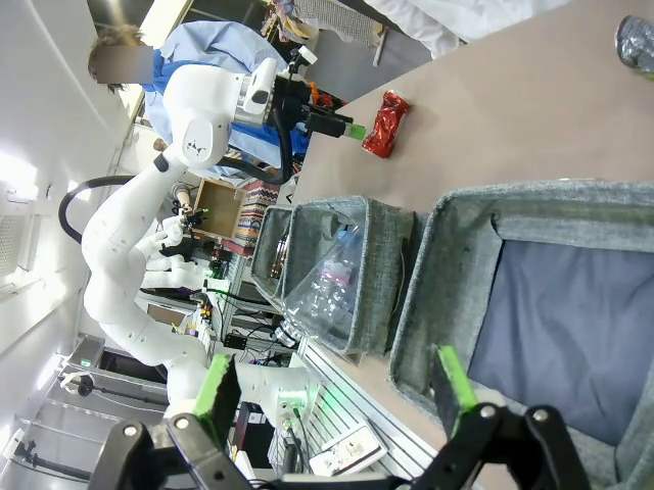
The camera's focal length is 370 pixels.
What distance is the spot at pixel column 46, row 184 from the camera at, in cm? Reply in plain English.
The camera is separated from the spot at pixel column 46, row 184 by 282.7cm.
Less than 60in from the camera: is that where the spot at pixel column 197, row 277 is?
no
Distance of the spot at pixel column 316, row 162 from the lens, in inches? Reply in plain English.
The range from the camera to the spot at pixel column 316, row 162 is 41.0in.
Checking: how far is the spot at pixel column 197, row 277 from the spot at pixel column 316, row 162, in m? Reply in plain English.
Straight-line distance, the spot at pixel column 197, row 277 to the spot at pixel column 316, row 162: 1.821m.
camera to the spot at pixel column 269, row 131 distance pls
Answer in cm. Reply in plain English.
The spot at pixel column 269, row 131 is at a depth of 119.8cm.
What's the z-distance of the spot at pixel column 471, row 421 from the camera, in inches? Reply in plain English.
The depth of the spot at pixel column 471, row 421 is 3.6in.
